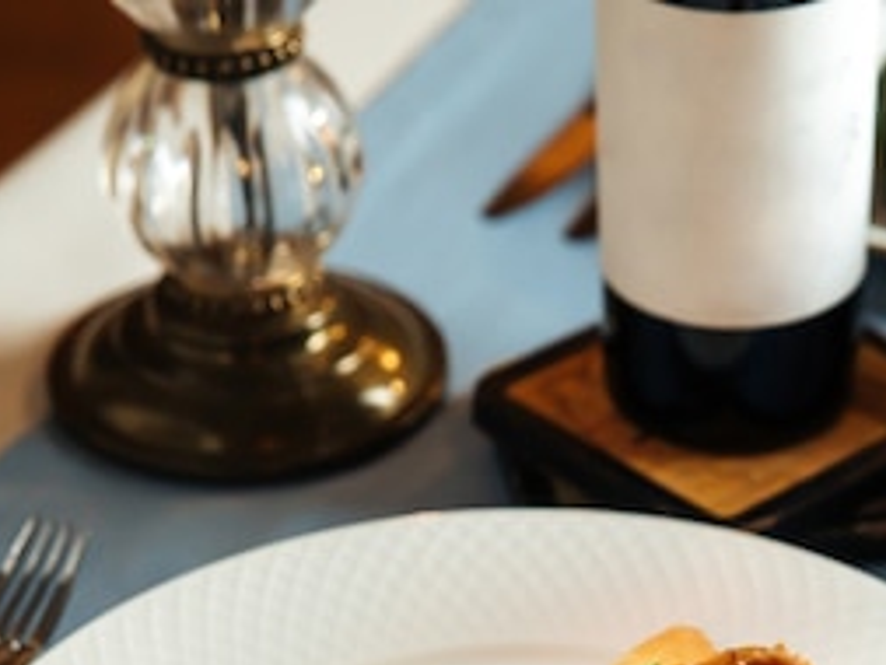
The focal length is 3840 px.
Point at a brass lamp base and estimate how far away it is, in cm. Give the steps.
Position in the image: (246, 379)
Endpoints: (50, 390), (443, 369)
Span in pixels = √((443 - 50)² + (390 - 369)²) = 394 px
Physical span ≈ 11.9 cm
Distance = focal length × physical span / span in pixels = 3840 × 11.9 / 394 = 116.0 cm
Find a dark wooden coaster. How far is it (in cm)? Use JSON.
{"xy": [740, 488], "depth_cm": 109.9}
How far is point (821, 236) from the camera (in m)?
1.069
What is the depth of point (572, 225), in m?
1.259
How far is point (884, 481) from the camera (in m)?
1.107
